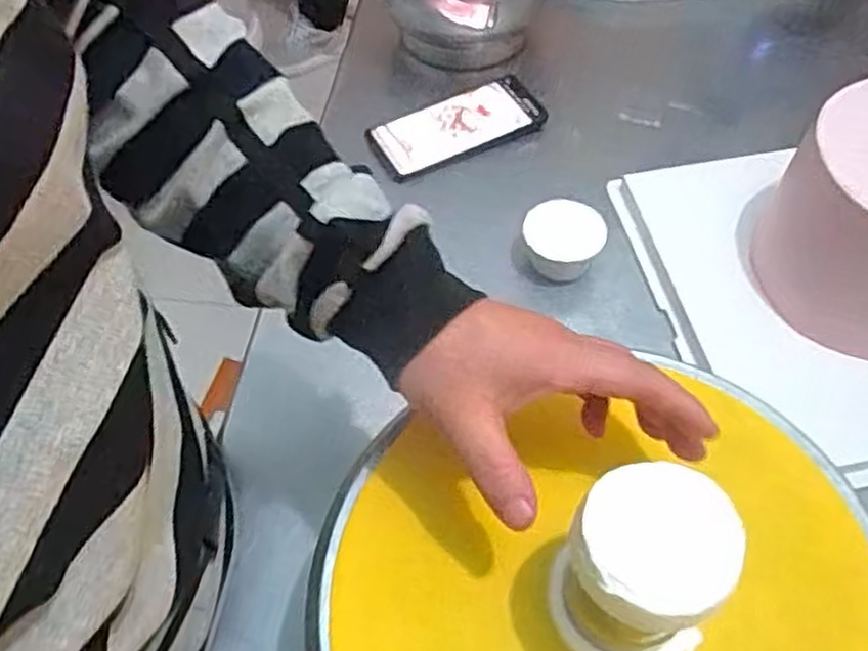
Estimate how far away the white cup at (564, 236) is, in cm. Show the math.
Edge pixels: (520, 239), (607, 239)
Actual size: about 7.3 cm
Size in pixels = 607 - 520 = 87 px
Focal length: about 760 px
Distance from the camera = focal length * actual size / size in pixels = 760 * 7.3 / 87 = 63.8 cm
